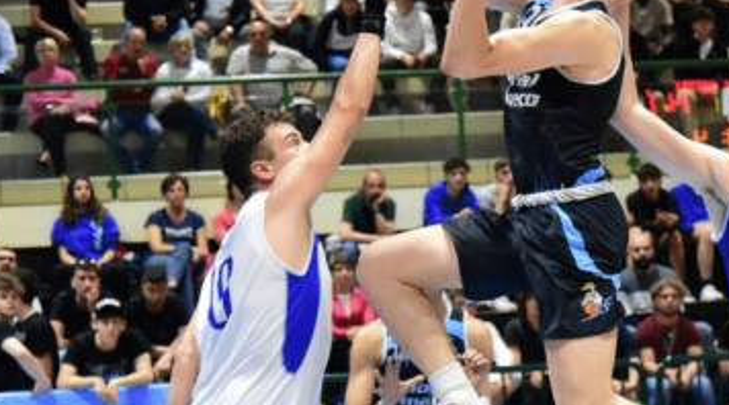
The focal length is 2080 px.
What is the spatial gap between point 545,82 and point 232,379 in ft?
5.21

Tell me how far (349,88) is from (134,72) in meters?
12.5

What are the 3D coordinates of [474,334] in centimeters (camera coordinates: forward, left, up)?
(1115, -59, -71)

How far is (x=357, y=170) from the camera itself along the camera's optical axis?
18.0 m

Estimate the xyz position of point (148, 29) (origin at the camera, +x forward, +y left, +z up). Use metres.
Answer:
(20.51, 2.12, 1.70)

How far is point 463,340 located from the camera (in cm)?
1059

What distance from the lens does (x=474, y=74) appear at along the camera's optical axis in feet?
22.8

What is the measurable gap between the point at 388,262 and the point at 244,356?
710 millimetres

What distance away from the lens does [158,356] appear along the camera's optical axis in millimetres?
14184

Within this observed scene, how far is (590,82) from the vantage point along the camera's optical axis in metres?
7.56

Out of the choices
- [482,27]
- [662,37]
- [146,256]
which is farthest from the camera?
[662,37]

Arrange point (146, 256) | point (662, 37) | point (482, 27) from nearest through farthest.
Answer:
1. point (482, 27)
2. point (146, 256)
3. point (662, 37)

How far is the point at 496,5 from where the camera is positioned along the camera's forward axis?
8.24 meters

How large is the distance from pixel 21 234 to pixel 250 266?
10.5m

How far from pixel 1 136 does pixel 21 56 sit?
113 inches

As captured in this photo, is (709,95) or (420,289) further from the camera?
(709,95)

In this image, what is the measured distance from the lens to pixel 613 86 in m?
7.61

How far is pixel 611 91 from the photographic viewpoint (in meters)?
7.61

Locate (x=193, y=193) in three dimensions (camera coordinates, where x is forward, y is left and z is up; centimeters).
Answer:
(1735, 142, 8)

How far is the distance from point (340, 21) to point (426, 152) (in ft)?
7.12

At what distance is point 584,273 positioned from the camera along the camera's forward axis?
24.7 ft

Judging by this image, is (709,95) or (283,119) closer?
(283,119)

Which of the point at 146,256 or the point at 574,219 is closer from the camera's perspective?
the point at 574,219
